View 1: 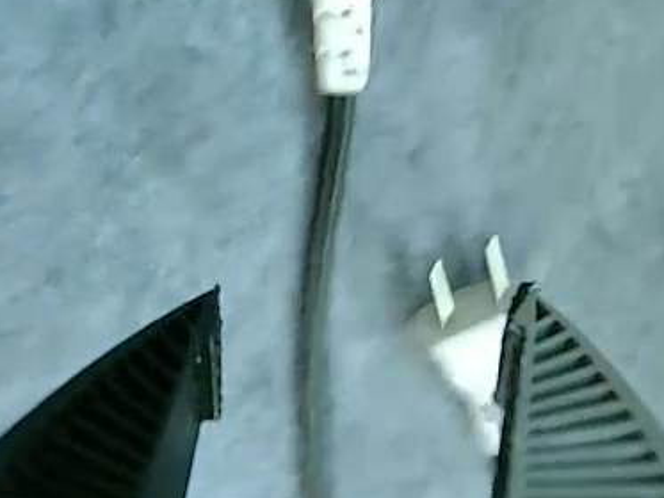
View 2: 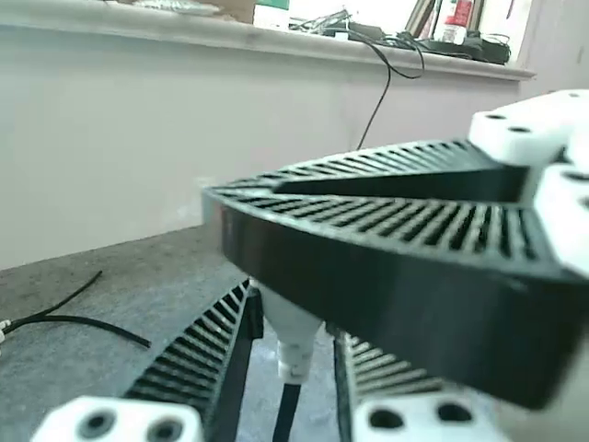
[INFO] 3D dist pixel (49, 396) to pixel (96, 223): 238 mm
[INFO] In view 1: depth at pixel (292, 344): 174 mm
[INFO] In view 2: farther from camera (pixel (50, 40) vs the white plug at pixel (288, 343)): pixel (50, 40)
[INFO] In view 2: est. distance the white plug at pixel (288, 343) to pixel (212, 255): 393 mm
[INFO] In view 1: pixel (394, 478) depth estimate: 194 mm
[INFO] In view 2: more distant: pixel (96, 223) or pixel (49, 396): pixel (96, 223)
